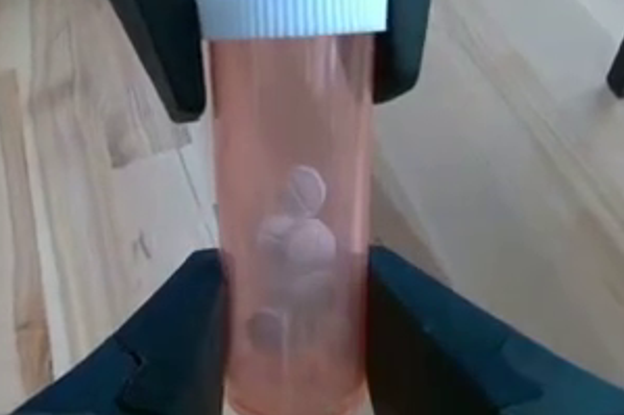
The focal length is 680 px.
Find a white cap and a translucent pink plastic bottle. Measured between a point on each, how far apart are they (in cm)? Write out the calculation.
White cap: at (253, 7), depth ≈ 8.5 cm
Translucent pink plastic bottle: at (291, 28), depth ≈ 8.5 cm
Gap in the image plane ≈ 0.5 cm
Depth gap = 8.5 - 8.5 = 0.0 cm
Total distance = √(gap in the image plane² + depth gap²) = √(0.5² + 0.0²) = 0.5 cm
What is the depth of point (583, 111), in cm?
32.5
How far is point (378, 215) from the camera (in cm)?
31.1
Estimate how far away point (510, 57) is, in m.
0.349
